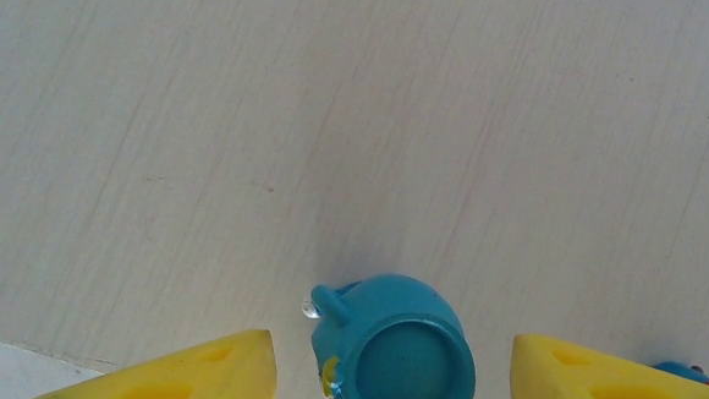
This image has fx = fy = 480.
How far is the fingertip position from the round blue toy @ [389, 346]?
1.6 cm
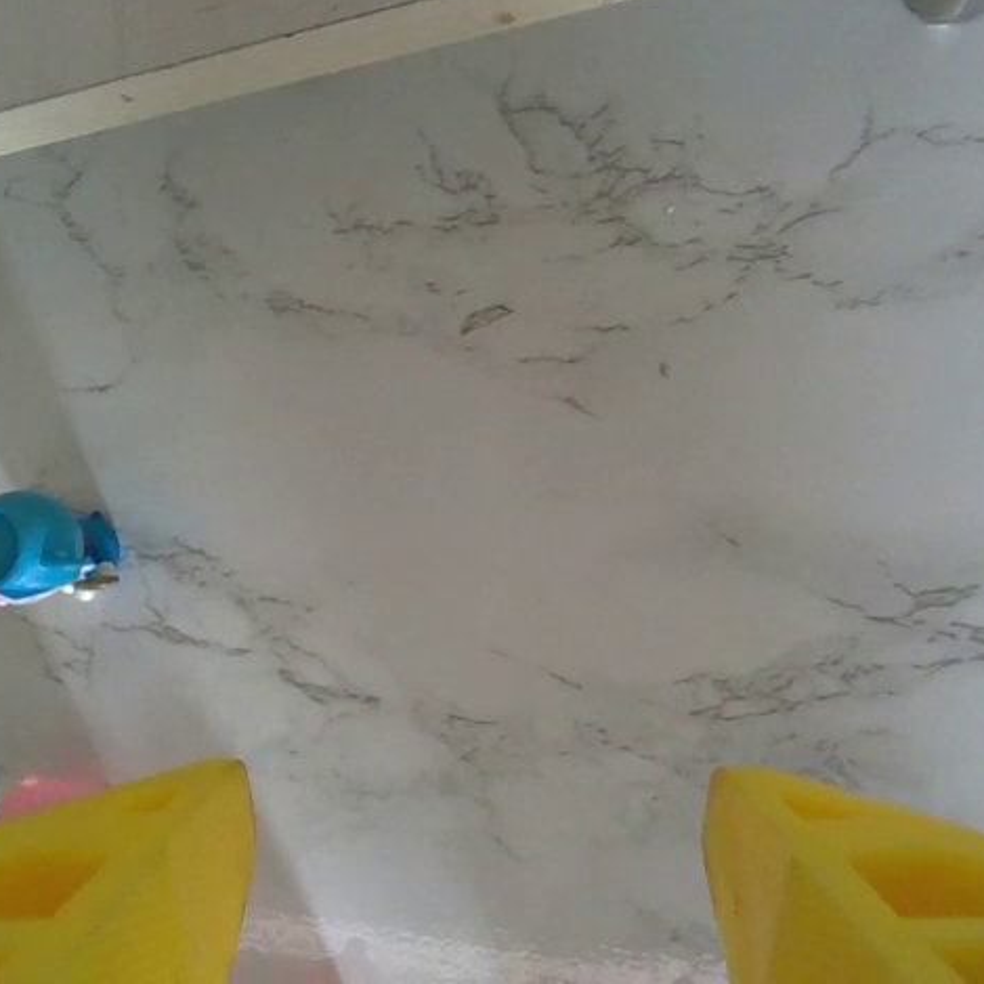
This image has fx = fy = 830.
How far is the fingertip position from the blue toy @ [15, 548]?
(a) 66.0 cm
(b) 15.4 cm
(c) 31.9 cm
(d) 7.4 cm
b
